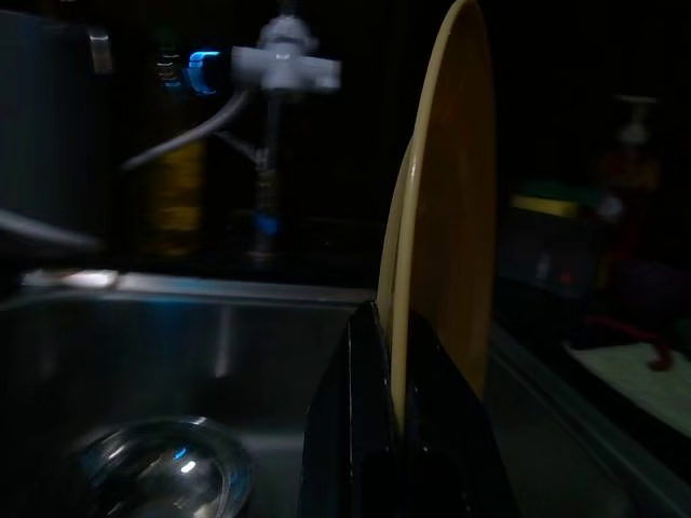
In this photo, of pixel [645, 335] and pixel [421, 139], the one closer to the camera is pixel [421, 139].
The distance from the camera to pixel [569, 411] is thirty-seven centimetres.
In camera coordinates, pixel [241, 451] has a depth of forty-seven centimetres.
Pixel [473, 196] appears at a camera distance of nineteen centimetres.
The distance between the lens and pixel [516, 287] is sixty-two centimetres.
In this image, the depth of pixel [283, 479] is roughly fifty centimetres.
